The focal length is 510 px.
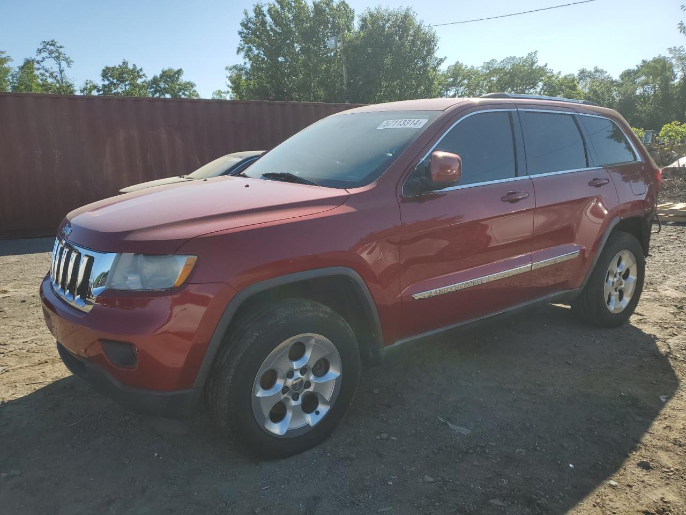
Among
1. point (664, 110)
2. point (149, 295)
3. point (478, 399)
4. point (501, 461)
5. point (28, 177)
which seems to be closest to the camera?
point (149, 295)

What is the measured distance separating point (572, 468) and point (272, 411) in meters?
1.50

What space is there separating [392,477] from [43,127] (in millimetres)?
10314

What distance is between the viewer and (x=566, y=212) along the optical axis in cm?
363

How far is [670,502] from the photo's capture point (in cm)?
230

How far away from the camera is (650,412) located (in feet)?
9.96

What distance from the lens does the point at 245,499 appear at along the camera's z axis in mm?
2303

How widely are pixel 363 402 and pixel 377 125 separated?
1751 millimetres

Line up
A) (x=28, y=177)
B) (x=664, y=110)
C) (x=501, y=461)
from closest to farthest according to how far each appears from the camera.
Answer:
(x=501, y=461)
(x=28, y=177)
(x=664, y=110)

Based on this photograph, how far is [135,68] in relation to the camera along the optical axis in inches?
2184

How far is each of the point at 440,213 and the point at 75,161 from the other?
31.9 ft

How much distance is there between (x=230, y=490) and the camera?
93.2 inches

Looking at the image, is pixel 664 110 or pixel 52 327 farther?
pixel 664 110

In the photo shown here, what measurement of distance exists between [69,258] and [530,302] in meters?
2.84

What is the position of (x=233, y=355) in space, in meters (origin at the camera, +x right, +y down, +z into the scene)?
(-0.49, 0.44, 2.30)

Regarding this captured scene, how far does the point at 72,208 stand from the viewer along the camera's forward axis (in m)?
10.3

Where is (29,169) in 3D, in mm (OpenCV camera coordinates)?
(-6126, -1711, 10047)

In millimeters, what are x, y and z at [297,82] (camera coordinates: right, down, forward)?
(-3350, -12754, 37625)

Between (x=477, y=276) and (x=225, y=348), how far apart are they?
1.58 meters

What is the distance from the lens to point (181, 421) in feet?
7.84

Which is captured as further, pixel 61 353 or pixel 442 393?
pixel 442 393

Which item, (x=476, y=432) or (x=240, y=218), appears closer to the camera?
(x=240, y=218)

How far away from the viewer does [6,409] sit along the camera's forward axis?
306cm
